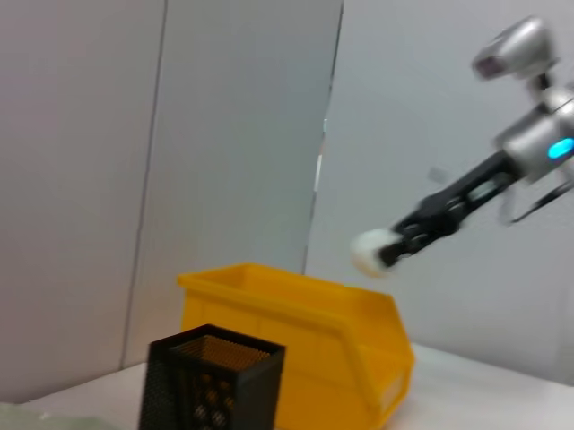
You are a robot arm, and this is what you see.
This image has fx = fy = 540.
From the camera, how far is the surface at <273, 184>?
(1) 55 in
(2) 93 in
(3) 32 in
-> 3
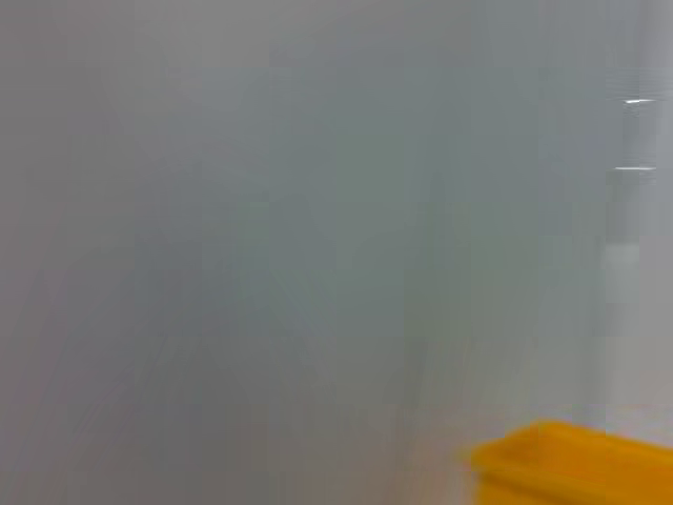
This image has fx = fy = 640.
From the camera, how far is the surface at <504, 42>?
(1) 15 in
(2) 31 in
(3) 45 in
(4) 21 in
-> 4
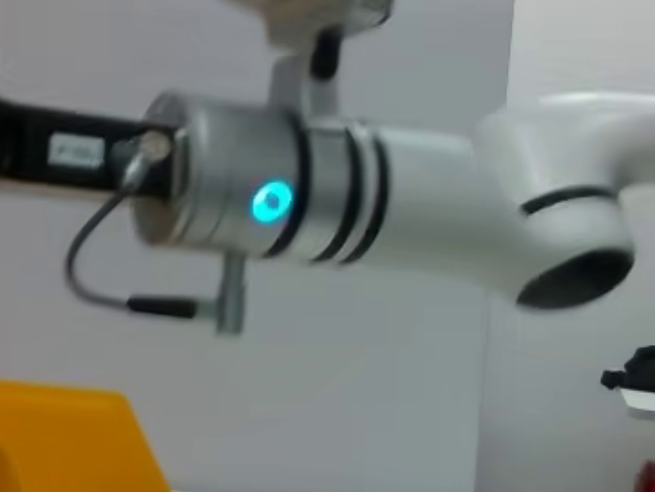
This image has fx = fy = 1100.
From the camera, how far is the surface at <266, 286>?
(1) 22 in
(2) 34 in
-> 2
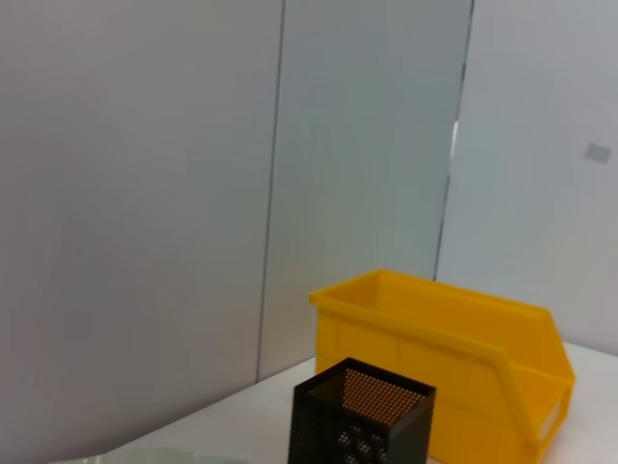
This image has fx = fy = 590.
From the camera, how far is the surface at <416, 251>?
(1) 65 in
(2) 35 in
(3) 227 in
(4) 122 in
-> 2
